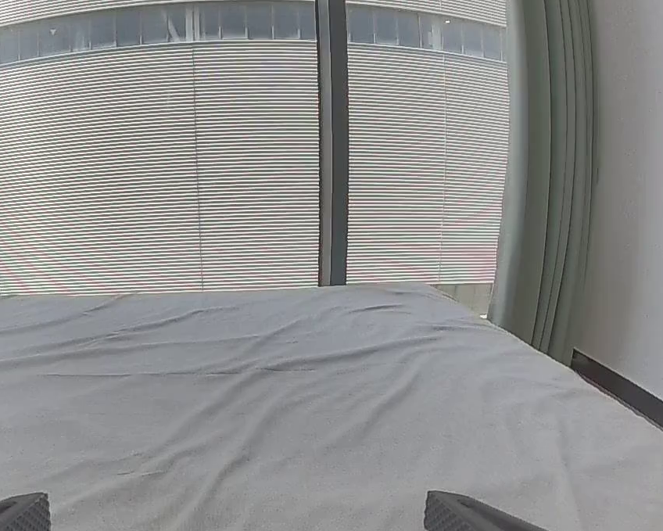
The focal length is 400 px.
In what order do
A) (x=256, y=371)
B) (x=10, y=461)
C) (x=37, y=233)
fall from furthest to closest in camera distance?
(x=37, y=233), (x=256, y=371), (x=10, y=461)

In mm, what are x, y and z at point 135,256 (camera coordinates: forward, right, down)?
(1462, -762, -41)

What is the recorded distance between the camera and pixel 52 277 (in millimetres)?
1370

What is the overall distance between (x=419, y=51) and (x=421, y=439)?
4.773 ft

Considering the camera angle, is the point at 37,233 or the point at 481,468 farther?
the point at 37,233

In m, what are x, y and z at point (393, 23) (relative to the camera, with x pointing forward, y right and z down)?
(1.490, 0.276, -0.937)

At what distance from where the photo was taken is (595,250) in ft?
5.424

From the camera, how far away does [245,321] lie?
1104 mm

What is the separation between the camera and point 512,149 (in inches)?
62.38

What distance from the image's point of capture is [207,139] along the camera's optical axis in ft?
4.826

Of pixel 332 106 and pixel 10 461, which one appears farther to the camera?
pixel 332 106

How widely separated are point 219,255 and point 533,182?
4.228ft

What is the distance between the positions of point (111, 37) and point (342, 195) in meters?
1.087

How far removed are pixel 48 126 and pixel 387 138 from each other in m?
1.317

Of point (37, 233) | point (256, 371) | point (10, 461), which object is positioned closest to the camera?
point (10, 461)

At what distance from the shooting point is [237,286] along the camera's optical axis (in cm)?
159.9

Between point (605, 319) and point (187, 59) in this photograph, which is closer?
point (187, 59)

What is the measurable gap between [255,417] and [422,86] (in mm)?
1409

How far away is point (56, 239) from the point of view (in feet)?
4.449

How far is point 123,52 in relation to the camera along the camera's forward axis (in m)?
1.320

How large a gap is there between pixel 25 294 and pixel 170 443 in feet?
4.257

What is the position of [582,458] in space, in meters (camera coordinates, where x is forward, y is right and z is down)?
(0.551, 0.398, 0.281)

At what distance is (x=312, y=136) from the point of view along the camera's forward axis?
5.194ft
